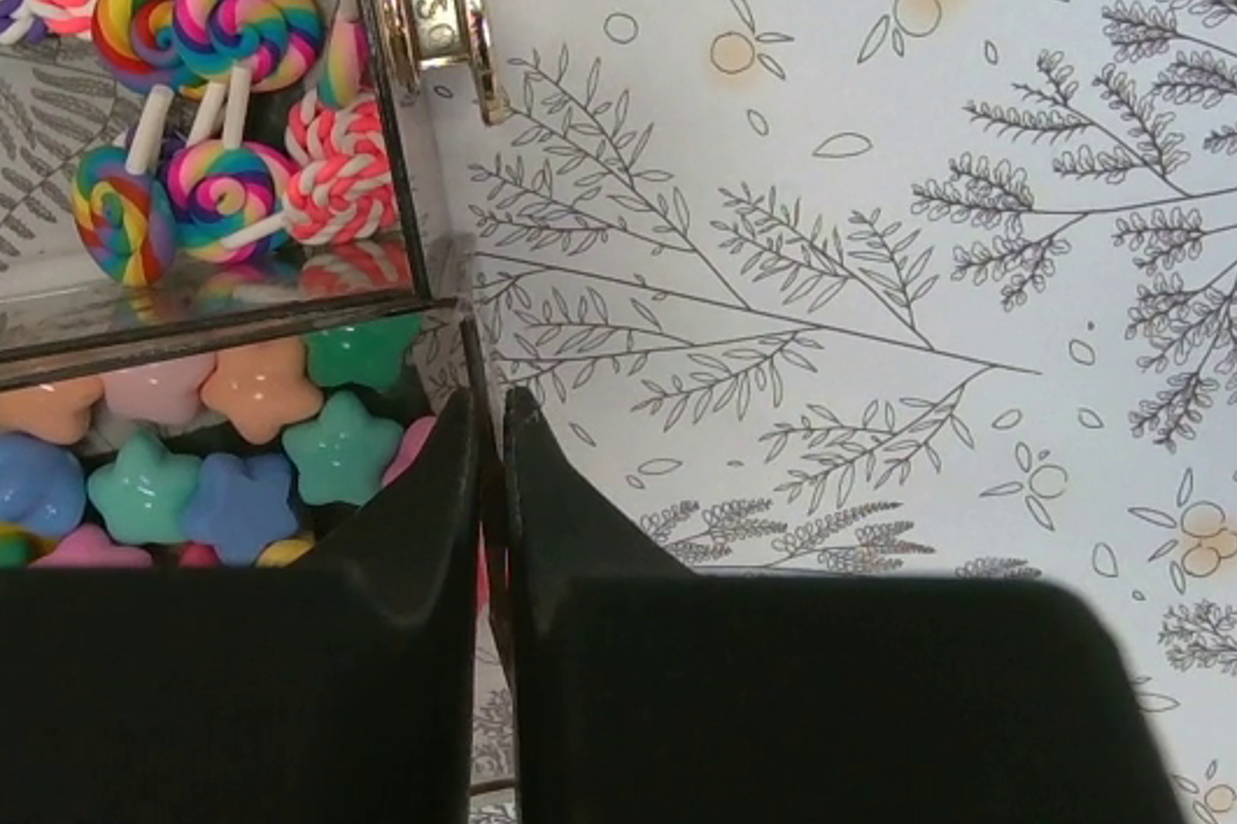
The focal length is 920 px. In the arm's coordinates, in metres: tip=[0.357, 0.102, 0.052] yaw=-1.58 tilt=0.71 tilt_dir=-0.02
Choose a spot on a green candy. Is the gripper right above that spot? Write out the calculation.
Green candy: at (345, 354)
Where the gripper would land: (496, 349)
Offset right in the picture ≈ -0.027 m
Offset up in the picture ≈ 0.005 m
Picture right, in the arm's axes = (cos(yaw), sin(yaw)) = (cos(-1.58), sin(-1.58)) = (-0.009, -1.000)
Picture up, in the arm's axes = (-sin(yaw), cos(yaw)) = (1.000, -0.009)
Move = offset right · picture right + offset up · picture up = -0.027 · (-0.009, -1.000) + 0.005 · (1.000, -0.009) = (0.005, 0.027) m
New position = tip + move = (0.357, 0.102) + (0.005, 0.027) = (0.362, 0.129) m
Length of the move = √(0.005² + 0.027²) = 0.027 m
Lined up (within 0.02 m)? 0.027 ≥ 0.02, so no
